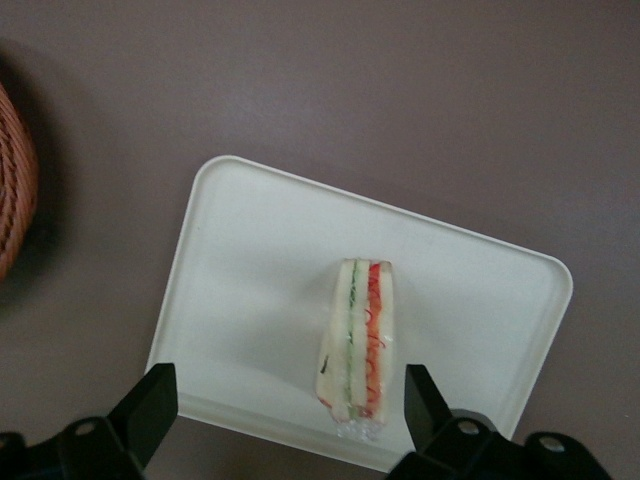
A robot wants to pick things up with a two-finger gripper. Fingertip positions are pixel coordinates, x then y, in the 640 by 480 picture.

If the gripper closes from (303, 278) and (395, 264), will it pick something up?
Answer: No

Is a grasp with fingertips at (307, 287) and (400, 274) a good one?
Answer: No

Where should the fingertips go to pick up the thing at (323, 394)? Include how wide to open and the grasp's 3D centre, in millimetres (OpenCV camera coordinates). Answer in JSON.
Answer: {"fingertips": [[319, 332], [402, 347]], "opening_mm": 77, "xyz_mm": [35, 86, 354]}

